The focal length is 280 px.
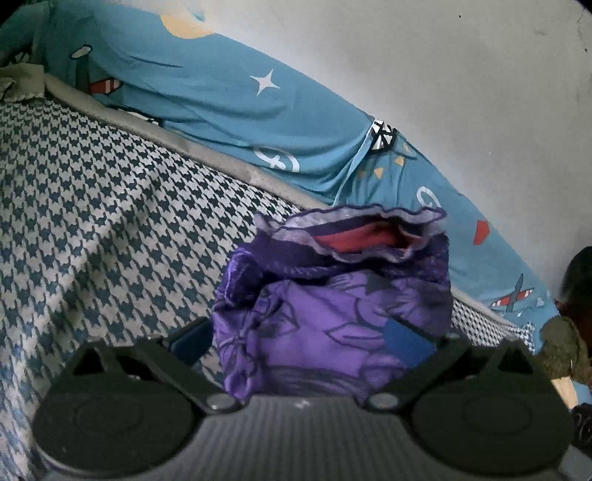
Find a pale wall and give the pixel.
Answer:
[463,74]

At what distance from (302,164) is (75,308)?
1.185 ft

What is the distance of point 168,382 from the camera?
69 mm

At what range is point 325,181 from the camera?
43.2 centimetres

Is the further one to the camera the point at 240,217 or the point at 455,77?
the point at 455,77

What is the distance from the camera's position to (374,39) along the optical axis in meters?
0.362

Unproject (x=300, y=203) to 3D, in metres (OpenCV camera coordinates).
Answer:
(-0.001, -0.079, 0.427)

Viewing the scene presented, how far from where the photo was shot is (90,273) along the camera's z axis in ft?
0.618

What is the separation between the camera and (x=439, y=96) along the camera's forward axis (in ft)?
1.381

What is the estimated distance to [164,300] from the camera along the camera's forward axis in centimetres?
22.4

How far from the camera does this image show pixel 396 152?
42.5cm

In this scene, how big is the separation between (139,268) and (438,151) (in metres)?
0.561

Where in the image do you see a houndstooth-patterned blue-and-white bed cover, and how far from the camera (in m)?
[111,207], 0.239 m

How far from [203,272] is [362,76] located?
422mm

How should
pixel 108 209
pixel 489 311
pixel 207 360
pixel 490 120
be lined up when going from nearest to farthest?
1. pixel 207 360
2. pixel 108 209
3. pixel 490 120
4. pixel 489 311

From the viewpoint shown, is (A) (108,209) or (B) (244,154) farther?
(B) (244,154)

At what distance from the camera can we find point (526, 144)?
452mm

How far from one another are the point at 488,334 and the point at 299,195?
0.550 metres

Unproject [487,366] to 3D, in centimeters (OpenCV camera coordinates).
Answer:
(6.0, 3.6, 6.8)
